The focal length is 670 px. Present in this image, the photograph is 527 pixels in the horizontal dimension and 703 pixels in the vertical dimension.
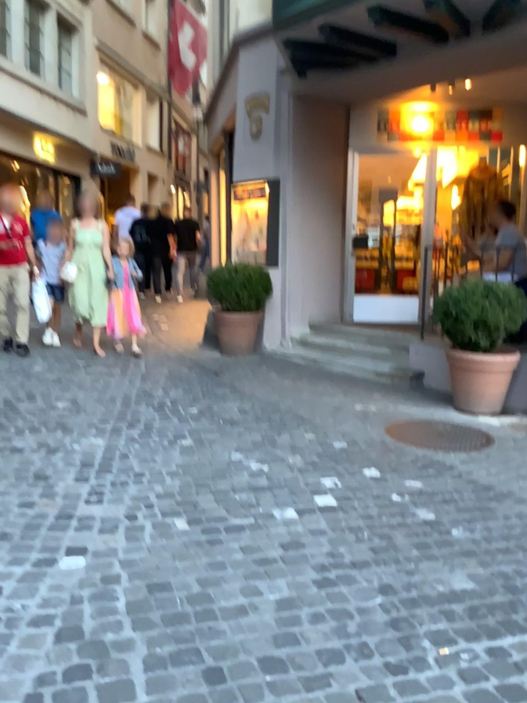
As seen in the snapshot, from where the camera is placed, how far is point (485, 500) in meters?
3.40

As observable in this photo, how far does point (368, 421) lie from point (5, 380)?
2.66 meters

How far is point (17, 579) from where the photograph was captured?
2471 mm

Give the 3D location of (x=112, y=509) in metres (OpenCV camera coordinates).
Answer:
(-0.71, 0.74, 3.14)

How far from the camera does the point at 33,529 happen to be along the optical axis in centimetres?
291

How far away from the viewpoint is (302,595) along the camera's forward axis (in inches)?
96.1

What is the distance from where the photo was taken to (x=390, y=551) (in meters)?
2.82

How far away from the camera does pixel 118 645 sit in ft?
6.83

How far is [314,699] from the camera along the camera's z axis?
1843 millimetres

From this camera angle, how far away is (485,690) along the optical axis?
1956mm

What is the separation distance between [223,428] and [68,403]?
1.11m

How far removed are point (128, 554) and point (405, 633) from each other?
3.69ft

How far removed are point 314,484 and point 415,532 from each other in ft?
2.20

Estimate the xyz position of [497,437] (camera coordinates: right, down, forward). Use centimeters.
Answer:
(158, 58, 450)

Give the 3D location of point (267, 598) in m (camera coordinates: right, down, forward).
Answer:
(0.01, 0.89, 2.40)

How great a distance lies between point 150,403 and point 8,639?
8.95ft

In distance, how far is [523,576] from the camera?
2.63 m
